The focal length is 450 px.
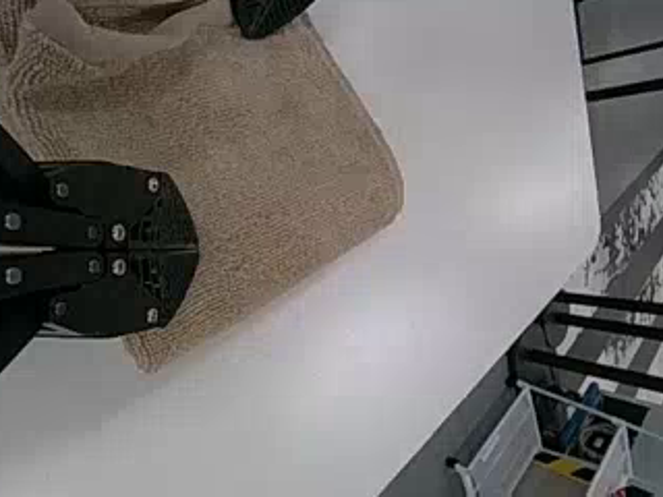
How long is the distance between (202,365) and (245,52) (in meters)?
0.179

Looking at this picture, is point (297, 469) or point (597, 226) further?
point (597, 226)

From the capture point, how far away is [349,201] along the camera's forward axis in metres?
0.269

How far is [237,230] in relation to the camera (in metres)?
0.235

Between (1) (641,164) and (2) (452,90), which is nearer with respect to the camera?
(2) (452,90)

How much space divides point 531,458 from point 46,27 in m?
2.480

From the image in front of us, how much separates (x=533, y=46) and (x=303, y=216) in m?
0.391

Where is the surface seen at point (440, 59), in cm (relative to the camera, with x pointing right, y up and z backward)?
(9.5, 16.6, -38.7)

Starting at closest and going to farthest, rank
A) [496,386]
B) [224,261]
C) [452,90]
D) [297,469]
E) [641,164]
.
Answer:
[224,261], [297,469], [452,90], [496,386], [641,164]

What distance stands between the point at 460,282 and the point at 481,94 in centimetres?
18.4

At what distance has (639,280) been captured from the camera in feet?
10.740

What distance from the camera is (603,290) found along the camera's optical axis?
2.815 metres

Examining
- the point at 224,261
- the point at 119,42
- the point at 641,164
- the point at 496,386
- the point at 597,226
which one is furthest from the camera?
the point at 641,164

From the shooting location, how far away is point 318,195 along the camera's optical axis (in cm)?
25.9

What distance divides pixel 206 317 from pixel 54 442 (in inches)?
3.59

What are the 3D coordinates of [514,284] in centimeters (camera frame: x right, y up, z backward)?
(20.1, -4.0, -48.5)

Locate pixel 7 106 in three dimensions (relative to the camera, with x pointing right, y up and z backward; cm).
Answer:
(-13.3, 5.8, -18.8)

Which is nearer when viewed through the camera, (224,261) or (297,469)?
(224,261)

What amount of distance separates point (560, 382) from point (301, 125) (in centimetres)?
260.2

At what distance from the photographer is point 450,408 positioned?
16.61 inches

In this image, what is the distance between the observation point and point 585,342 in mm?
2639

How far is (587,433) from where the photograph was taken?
86.80 inches

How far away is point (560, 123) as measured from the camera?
1.756ft
